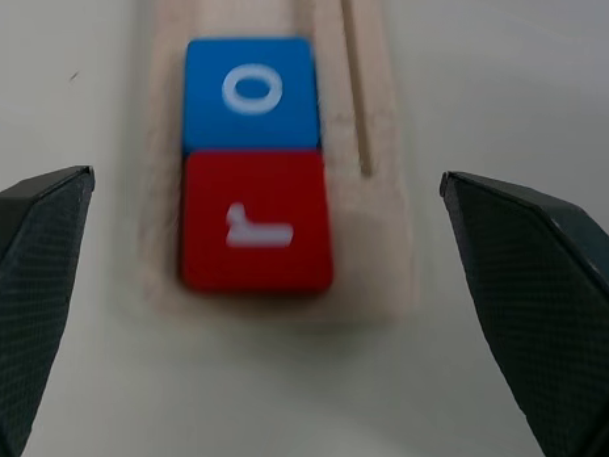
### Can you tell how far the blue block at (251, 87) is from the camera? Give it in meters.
0.135

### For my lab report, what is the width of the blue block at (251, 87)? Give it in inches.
1.3

